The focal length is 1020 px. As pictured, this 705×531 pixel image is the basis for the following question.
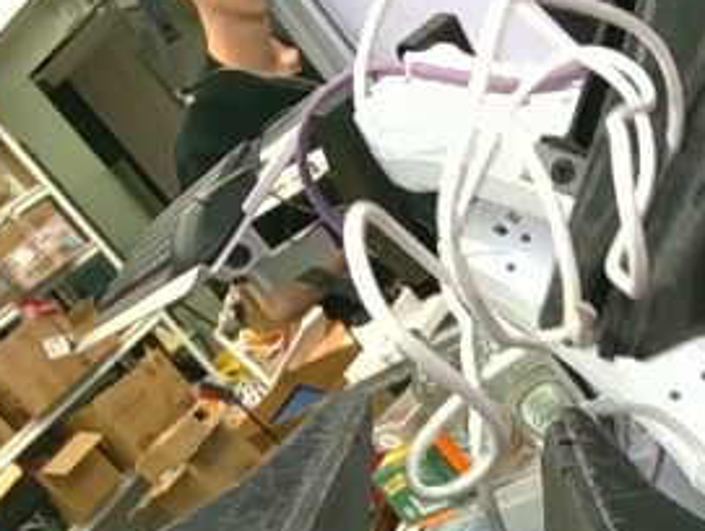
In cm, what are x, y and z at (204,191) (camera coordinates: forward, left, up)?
(79.0, 11.0, 5.5)

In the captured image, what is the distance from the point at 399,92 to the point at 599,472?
39.4 centimetres

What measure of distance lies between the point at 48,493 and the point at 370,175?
352.3cm

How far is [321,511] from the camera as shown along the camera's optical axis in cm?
10.0

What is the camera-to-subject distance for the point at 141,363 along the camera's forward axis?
3.96 meters

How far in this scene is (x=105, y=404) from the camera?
3.79m

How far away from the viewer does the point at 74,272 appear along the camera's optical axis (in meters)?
4.27

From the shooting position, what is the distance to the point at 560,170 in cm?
23.2

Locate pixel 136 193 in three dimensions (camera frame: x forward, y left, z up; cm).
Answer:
(479.0, 96.7, 32.2)

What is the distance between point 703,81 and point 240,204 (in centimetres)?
61.2

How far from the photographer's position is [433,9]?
0.76 m

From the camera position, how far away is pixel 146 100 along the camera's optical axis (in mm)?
4709

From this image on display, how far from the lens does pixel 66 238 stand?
4280 millimetres

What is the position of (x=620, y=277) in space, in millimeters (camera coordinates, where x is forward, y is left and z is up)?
(138, -37, -2)

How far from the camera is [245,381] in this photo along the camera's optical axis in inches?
147.87

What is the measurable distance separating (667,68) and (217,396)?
11.362 feet
